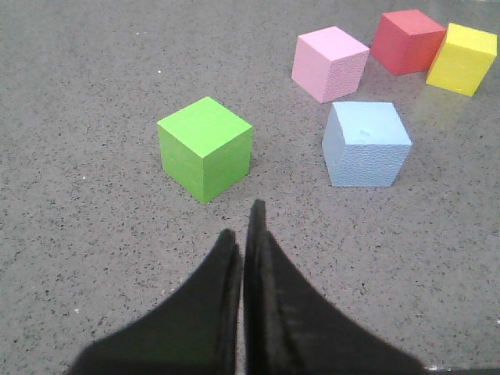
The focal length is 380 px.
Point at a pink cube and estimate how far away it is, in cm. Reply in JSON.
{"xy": [330, 58], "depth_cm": 43.3}
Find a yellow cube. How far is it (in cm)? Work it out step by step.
Position in the image: (466, 55)
Endpoints: (454, 90), (472, 29)
Apparent span = √((472 − 454)² + (90 − 29)²) = 64 px
Real span ≈ 8.0 cm
Distance = focal length × real span / apparent span = 380 × 8.0 / 64 = 47.5 cm
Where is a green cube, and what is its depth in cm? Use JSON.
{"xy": [205, 141], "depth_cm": 32.2}
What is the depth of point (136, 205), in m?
0.348
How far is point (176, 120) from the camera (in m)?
0.338
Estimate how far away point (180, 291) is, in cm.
7.8
